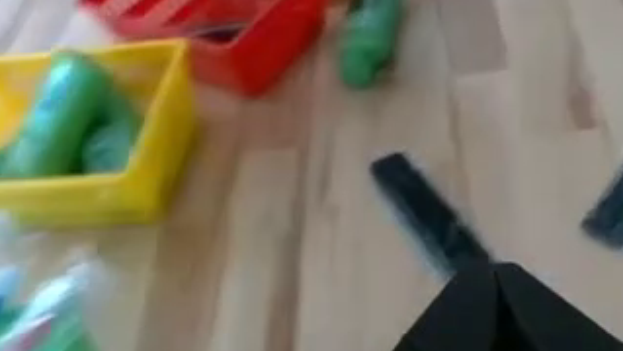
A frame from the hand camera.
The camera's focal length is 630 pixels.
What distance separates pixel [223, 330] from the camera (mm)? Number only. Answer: 342
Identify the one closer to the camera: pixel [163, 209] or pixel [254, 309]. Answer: pixel [254, 309]
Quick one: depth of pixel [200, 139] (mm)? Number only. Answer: 446
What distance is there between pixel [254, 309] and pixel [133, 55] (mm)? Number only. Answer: 190
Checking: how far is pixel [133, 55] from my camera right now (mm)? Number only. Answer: 432
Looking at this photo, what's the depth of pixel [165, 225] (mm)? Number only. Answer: 402
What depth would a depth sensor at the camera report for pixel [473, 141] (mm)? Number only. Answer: 379
